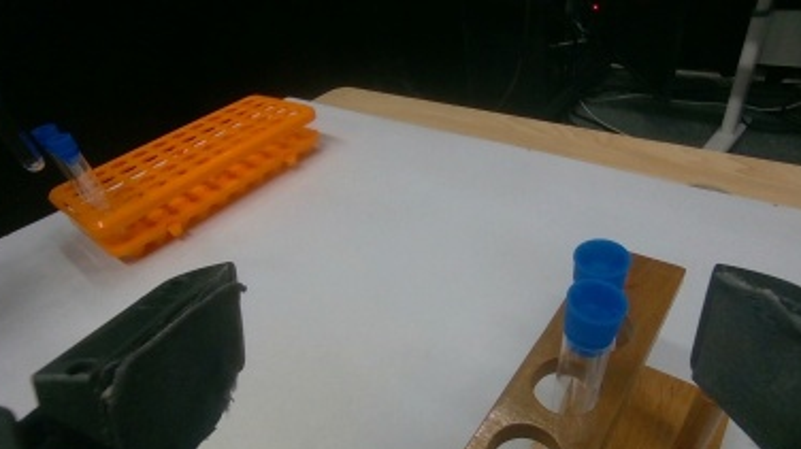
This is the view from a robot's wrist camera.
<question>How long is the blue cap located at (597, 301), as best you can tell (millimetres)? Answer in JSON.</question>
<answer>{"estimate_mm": 21}</answer>
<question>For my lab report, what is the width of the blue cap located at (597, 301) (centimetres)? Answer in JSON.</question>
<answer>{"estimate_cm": 1.4}</answer>
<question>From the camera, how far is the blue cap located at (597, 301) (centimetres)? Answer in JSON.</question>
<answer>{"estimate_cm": 13.1}</answer>
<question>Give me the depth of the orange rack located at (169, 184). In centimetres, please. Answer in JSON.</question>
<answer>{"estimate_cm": 40.8}</answer>
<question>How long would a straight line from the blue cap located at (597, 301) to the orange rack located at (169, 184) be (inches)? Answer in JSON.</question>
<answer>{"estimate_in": 15.6}</answer>
